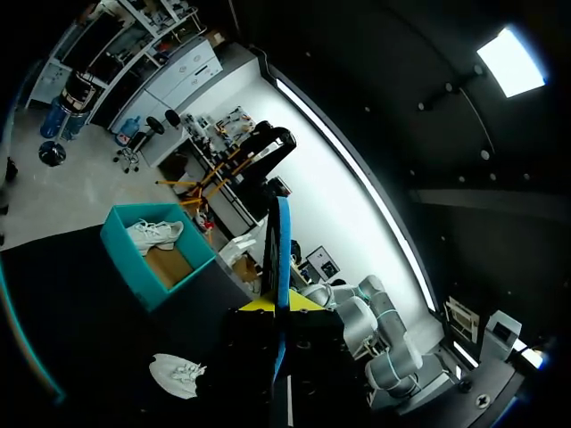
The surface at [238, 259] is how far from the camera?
Close to 278 centimeters.
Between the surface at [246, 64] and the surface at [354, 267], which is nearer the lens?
Closer: the surface at [246, 64]
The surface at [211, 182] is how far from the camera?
Around 297 centimeters.
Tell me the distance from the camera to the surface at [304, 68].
Depth: 254 centimeters.
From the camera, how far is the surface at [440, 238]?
It's roughly 279 centimeters from the lens.
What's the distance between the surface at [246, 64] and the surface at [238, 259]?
Somewhere around 330 centimeters.
